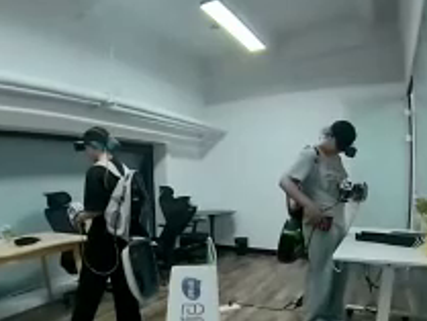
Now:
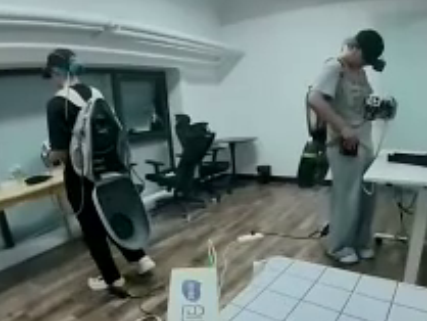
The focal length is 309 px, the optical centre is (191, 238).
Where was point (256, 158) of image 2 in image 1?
[234, 230]
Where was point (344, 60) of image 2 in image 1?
[320, 148]
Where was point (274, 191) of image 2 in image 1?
[251, 262]
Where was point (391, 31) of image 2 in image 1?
[362, 118]
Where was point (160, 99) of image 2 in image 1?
[147, 171]
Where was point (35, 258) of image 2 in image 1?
[15, 317]
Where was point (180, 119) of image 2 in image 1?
[164, 191]
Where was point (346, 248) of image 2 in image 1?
[319, 319]
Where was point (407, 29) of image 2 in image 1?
[377, 113]
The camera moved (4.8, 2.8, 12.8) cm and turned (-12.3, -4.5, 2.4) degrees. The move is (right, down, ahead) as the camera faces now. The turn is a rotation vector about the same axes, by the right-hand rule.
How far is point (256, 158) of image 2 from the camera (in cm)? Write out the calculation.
Match in image 1: (234, 230)
Lens distortion: small
Without the rotation = (234, 230) rotated by (12.3, 4.5, -2.4) degrees = (259, 159)
Disparity in x = 259 - 256 = 3 px, too small to triangulate
Depth by eye ≈ 468.0 cm
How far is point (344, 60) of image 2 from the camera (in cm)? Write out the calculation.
Match in image 1: (320, 148)
Lens distortion: too large to triangulate
Depth by eye ≈ 169.0 cm
